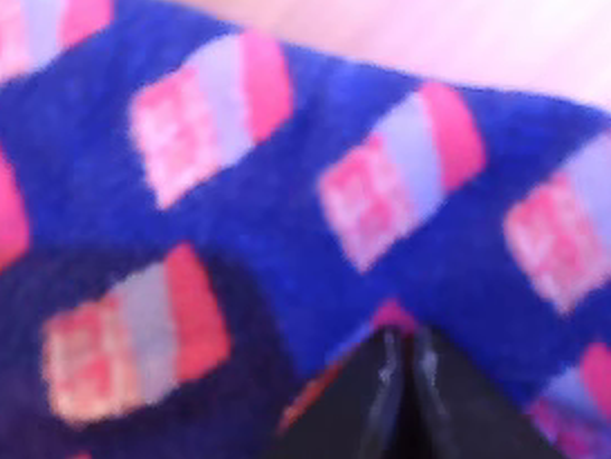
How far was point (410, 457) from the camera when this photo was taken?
0.391 ft

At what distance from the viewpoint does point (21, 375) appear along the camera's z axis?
0.118m

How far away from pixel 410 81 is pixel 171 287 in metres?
0.036

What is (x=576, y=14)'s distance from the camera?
0.418ft

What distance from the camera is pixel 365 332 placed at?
4.59 inches

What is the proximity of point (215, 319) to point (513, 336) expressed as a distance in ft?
0.110

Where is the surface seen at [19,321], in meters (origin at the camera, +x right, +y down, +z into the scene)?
(-0.032, 0.010, 0.118)

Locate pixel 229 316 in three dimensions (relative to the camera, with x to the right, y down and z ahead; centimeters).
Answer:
(-0.9, 1.0, 11.7)

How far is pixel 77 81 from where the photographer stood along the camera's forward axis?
118mm

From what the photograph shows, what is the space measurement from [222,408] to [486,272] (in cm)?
3.3

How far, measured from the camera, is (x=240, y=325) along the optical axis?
0.383ft

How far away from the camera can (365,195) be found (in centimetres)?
11.6

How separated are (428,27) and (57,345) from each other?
0.195 ft

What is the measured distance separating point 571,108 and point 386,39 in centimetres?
2.8

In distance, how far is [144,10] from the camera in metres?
0.119

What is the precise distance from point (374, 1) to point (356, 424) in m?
0.056

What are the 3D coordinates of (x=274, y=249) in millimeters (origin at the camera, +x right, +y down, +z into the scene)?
(-4, 2, 117)

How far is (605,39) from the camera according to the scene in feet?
0.418
